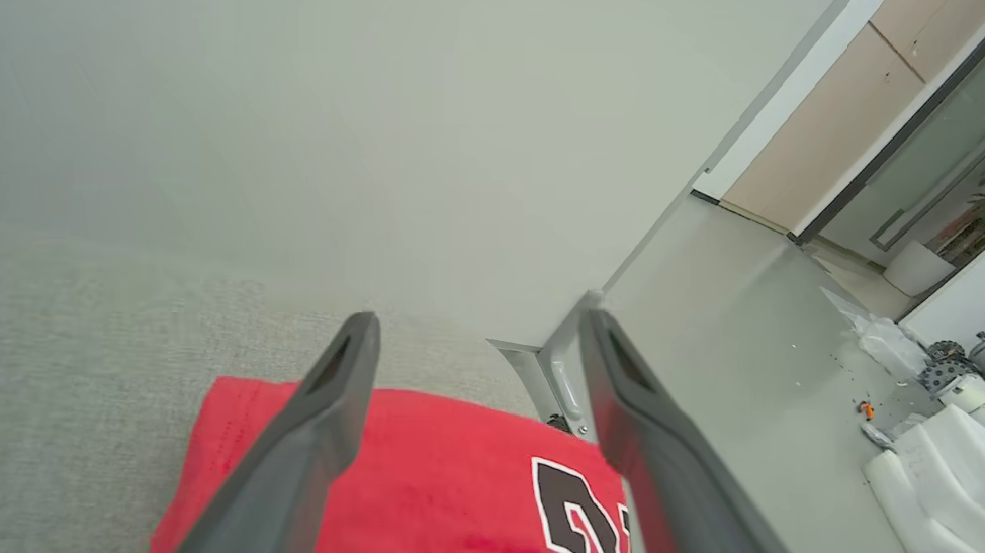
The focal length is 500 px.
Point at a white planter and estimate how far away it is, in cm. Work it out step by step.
Pixel: (915, 268)
Edges: (902, 292), (934, 251)
Span in the image = sqrt((934 - 902)**2 + (292 - 251)**2) = 52 px
Actual span ~ 32.4 cm
Distance from the camera = focal length * actual span / span in the image = 500 * 32.4 / 52 = 311.5 cm
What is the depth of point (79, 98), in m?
0.513
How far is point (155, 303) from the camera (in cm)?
27.6
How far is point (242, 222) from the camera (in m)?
0.651
